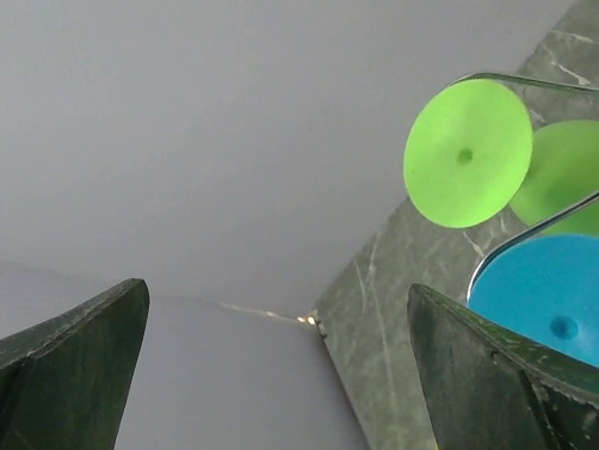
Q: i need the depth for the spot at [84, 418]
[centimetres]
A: 10
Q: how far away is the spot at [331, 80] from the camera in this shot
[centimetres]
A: 56
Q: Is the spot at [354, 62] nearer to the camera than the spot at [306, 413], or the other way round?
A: spot at [354, 62]
